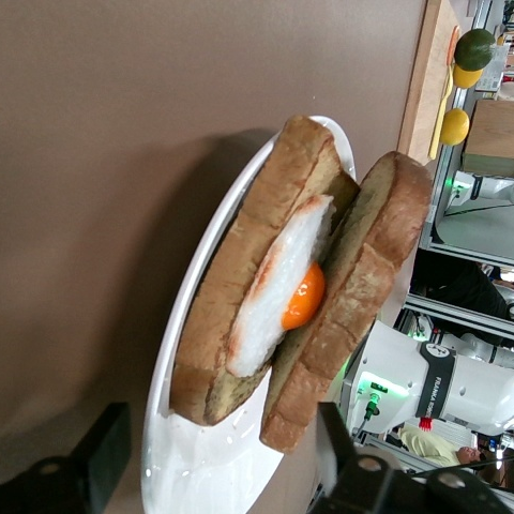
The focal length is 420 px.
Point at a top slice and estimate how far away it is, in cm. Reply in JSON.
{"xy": [375, 246], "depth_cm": 16.2}
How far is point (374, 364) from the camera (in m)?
0.69
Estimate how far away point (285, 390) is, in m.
0.18
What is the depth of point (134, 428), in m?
0.18
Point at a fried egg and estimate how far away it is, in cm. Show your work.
Pixel: (302, 296)
Edges: (243, 376), (332, 198)
Apparent size = √((332 - 243)² + (376 - 198)²) = 199 px
Actual size ≈ 8.5 cm
Depth = focal length × actual size / apparent size = 420 × 8.5 / 199 = 17.9 cm
